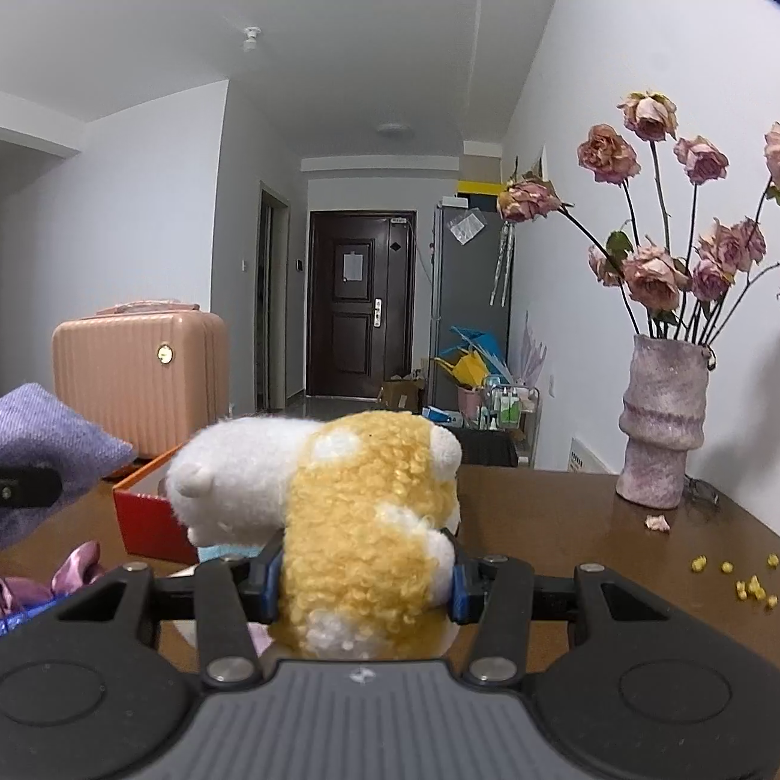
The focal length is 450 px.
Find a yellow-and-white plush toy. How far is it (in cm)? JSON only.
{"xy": [368, 559], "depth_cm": 10.1}
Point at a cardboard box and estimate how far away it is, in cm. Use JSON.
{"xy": [151, 531], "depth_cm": 38.9}
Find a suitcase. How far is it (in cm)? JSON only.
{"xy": [144, 369], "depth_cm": 61.1}
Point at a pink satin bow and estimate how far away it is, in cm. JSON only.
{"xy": [18, 594], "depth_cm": 24.0}
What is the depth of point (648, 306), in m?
0.405
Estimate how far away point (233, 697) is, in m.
0.049
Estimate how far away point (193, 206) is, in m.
2.559
